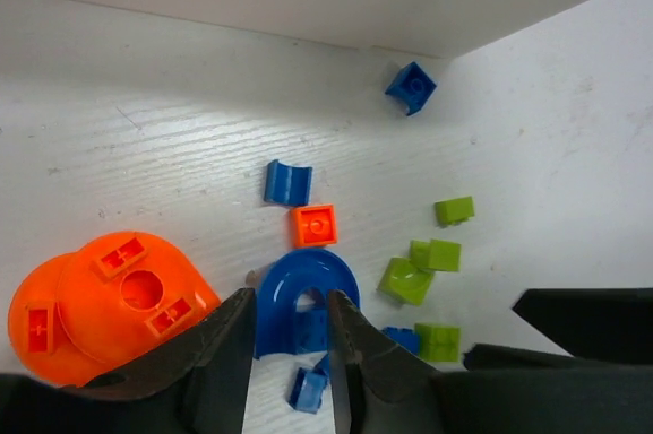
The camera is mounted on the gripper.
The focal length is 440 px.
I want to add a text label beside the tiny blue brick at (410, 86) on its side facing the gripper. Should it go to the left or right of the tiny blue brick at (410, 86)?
left
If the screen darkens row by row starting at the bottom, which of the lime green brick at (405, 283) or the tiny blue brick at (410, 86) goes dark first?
the lime green brick
